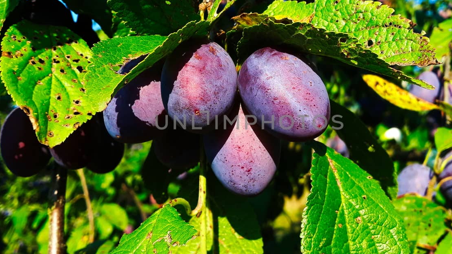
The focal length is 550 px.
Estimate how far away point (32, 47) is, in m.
0.233
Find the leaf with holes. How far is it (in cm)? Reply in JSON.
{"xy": [353, 249], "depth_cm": 22.2}
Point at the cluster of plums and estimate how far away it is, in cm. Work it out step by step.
Pixel: (220, 110)
Edges: (103, 112), (328, 110)
Apparent size = √((328 - 103)² + (112 - 110)²) = 225 px
Physical size ≈ 8.5 cm
Distance from the camera = focal length × physical size / apparent size = 550 × 8.5 / 225 = 20.8 cm
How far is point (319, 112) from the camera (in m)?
0.203
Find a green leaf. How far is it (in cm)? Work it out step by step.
Pixel: (315, 45)
Edges: (232, 31), (424, 84)
Apparent size = √((424 - 232)² + (84 - 31)²) = 199 px
Physical size ≈ 7.1 cm
Distance from the camera = focal length × physical size / apparent size = 550 × 7.1 / 199 = 19.6 cm
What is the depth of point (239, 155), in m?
0.216
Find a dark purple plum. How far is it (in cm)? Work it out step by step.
Pixel: (283, 94)
Edges: (248, 57), (321, 132)
Apparent size = √((321 - 248)² + (132 - 57)²) = 105 px
Physical size ≈ 3.8 cm
Distance from the camera = focal length × physical size / apparent size = 550 × 3.8 / 105 = 19.9 cm
